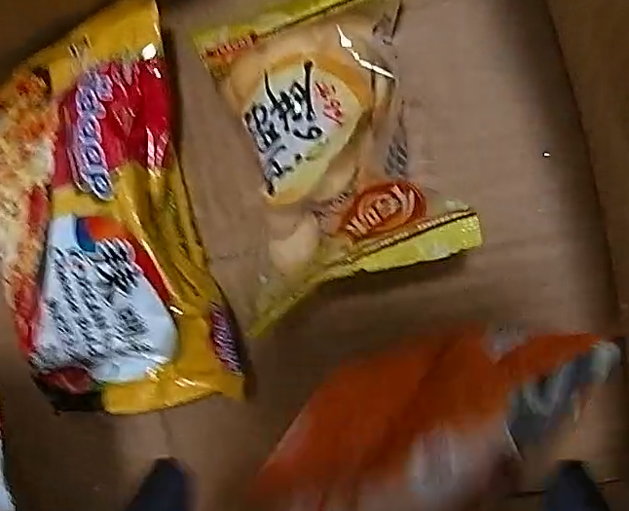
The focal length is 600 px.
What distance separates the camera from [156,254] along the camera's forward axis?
0.210 meters

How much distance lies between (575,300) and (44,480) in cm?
27.6

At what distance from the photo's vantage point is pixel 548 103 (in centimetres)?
19.9

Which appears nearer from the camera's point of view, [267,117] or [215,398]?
[267,117]

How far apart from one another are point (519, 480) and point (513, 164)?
0.121m

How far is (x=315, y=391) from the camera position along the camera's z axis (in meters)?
0.226

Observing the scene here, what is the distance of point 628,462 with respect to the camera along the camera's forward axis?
0.650 ft

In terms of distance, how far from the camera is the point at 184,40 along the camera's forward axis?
0.774ft

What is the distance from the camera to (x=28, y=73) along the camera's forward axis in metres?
0.231

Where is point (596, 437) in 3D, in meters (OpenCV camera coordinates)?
(0.106, 0.068, 0.202)

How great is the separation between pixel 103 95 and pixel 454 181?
0.446 ft

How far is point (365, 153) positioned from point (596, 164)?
0.079 metres

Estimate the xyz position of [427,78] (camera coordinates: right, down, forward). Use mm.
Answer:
(41, -66, 214)

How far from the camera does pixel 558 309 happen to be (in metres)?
0.200

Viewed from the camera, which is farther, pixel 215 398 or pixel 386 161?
pixel 215 398

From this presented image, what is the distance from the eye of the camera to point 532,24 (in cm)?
19.7

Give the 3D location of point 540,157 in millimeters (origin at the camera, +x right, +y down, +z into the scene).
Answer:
(80, -36, 203)

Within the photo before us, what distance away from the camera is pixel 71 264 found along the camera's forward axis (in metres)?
0.219

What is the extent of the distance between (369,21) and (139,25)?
8.8 cm

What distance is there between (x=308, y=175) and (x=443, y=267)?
6.0 centimetres
